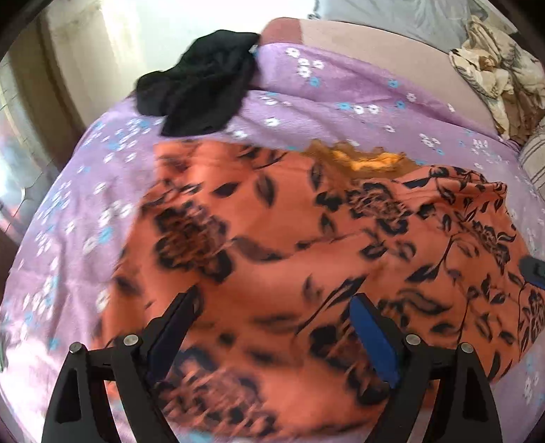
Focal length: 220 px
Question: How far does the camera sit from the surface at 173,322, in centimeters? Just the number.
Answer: 7.8

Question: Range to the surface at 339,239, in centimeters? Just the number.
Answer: 15.3

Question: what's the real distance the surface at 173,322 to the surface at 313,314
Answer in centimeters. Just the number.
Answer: 8.0

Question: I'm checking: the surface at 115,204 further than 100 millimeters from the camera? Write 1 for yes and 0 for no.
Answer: 1

